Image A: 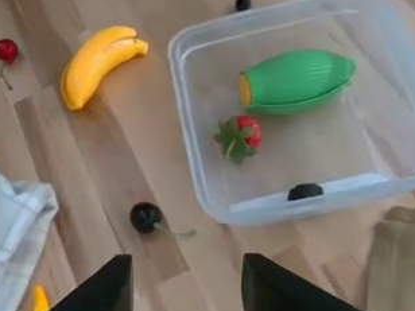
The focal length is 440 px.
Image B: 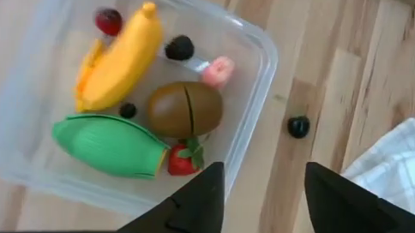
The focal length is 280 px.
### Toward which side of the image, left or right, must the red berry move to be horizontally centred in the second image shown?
right

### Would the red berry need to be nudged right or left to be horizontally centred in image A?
right

